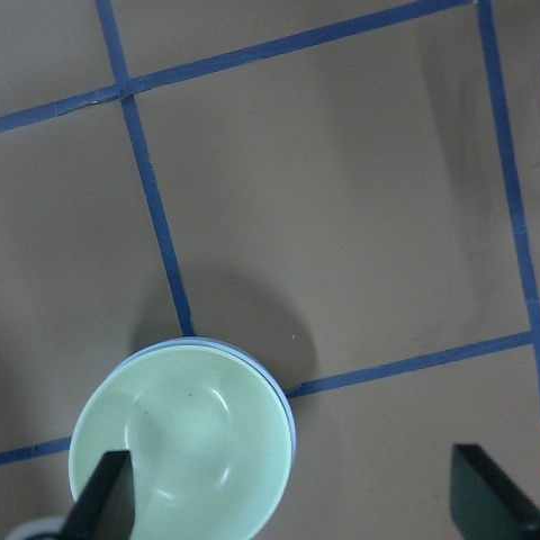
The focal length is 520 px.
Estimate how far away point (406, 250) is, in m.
0.372
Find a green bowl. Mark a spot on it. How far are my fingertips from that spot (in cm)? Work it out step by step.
Where the fingertips would meet: pixel (288, 458), depth ≈ 16.0 cm
Green bowl: pixel (200, 416), depth ≈ 38.2 cm
Forward = object depth − fingertip depth = 38.2 − 16.0 = 22.2 cm
Right of the fingertips ≈ -4.8 cm
Down from the fingertips ≈ 4.9 cm
Total distance = √(forward² + right² + down²) = √(22.2² + (-4.8)² + 4.9²) = 23.2 cm
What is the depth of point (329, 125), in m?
0.360
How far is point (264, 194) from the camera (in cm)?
36.8
